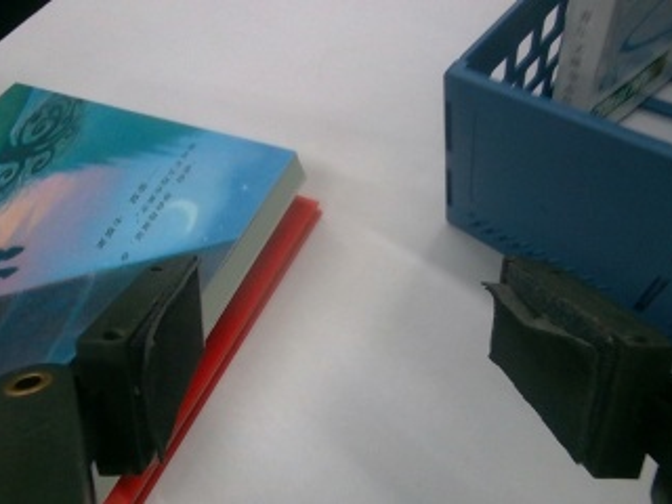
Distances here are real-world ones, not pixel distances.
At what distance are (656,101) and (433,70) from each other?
11.4 centimetres

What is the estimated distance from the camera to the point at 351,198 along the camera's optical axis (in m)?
0.245

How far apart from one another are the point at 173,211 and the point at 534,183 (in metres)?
0.150

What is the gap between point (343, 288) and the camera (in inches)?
8.64

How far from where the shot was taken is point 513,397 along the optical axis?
0.181m

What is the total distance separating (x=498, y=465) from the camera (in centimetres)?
17.1

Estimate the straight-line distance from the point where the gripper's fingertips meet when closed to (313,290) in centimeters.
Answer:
11.1

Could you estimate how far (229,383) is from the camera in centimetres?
20.8

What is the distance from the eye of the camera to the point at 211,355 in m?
0.206

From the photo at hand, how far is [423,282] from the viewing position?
213mm

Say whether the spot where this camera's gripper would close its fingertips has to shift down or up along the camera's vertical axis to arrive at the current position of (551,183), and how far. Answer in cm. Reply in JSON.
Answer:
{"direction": "up", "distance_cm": 2.9}

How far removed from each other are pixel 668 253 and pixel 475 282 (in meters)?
0.076

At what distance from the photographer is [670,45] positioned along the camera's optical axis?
0.210m

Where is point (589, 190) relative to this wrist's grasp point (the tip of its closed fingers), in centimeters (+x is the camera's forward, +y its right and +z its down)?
(3.3, 7.7, -2.6)

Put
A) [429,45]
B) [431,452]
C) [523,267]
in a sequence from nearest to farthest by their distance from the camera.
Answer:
[523,267], [431,452], [429,45]

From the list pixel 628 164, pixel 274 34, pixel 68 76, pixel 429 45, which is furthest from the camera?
pixel 68 76

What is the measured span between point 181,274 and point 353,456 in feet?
0.420

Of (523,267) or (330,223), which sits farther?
(330,223)

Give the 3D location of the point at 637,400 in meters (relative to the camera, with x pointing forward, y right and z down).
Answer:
(0.069, 0.044, 0.021)

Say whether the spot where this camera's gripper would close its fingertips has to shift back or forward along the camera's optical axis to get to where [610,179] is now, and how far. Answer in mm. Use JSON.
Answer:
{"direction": "forward", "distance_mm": 25}

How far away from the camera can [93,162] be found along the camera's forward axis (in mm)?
238

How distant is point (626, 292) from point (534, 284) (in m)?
0.106

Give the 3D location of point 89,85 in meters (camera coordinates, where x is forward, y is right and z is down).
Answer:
(0.362, -0.203, -0.138)

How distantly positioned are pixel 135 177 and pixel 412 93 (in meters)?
0.164

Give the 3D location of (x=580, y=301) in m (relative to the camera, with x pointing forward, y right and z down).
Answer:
(0.079, 0.041, 0.008)

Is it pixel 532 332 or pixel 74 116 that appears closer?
pixel 532 332
